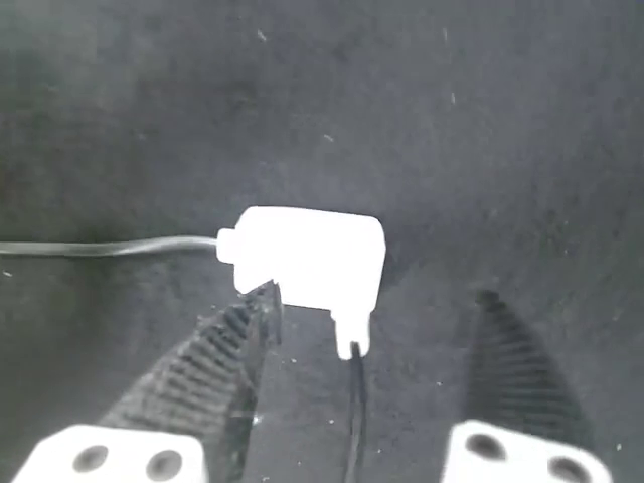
pixel [386, 321] depth value: 176 millimeters
pixel [423, 154] depth value: 156 millimeters
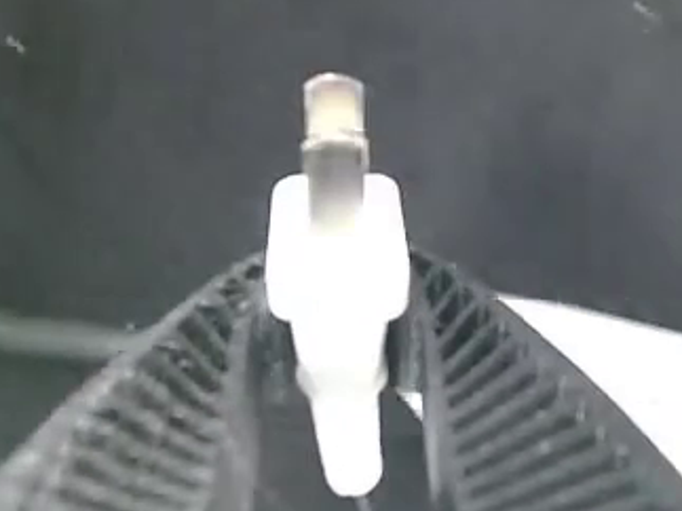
the plug at [334, 224] depth value: 121 millimeters
pixel [203, 155] depth value: 163 millimeters
